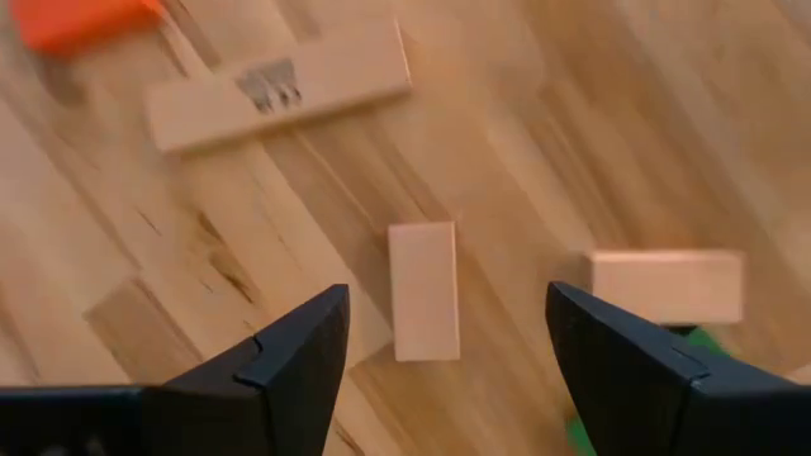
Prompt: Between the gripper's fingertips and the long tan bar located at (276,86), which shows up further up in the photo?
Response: The long tan bar located at (276,86)

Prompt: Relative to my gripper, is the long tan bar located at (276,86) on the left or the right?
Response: Left

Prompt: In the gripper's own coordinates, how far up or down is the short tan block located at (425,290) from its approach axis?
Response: 1.5in down

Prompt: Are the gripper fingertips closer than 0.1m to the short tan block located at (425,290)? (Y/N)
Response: Y

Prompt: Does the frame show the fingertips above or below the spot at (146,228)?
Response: Below

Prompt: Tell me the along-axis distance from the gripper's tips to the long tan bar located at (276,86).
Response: 4.1in

